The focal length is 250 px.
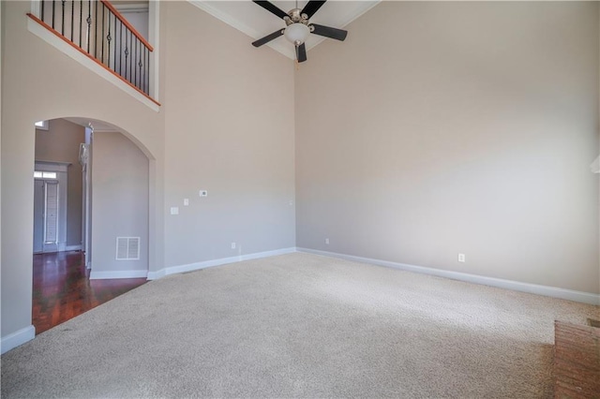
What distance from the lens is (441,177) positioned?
405 cm

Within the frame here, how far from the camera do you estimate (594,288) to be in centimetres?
297

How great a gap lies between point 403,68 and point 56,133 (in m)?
9.20

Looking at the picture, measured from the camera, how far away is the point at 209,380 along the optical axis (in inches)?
66.7

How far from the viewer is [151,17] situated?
4117 mm

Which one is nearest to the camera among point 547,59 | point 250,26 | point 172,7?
point 547,59

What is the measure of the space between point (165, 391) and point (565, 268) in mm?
4419

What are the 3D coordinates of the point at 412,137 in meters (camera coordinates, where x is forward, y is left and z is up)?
(4.36, -1.95, 1.08)

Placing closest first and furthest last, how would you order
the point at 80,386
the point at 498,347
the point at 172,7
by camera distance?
1. the point at 80,386
2. the point at 498,347
3. the point at 172,7

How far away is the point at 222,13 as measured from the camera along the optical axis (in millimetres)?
4910

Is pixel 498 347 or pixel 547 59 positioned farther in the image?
pixel 547 59

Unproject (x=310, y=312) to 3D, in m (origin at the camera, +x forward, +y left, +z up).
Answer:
(2.77, -0.12, -1.24)

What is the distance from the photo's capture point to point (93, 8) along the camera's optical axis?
469cm

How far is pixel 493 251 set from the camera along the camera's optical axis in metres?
3.60

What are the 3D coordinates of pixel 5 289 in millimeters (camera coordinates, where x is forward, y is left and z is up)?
(2008, 2345, -720)

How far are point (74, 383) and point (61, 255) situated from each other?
22.5ft

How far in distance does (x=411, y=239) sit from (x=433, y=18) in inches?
144

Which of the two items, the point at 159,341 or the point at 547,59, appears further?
the point at 547,59

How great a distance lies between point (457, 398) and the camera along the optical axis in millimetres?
1528

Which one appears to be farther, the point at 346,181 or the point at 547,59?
the point at 346,181

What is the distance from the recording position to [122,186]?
4.33 m

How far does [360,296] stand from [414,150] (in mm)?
2654

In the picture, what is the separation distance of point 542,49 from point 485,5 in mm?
1033
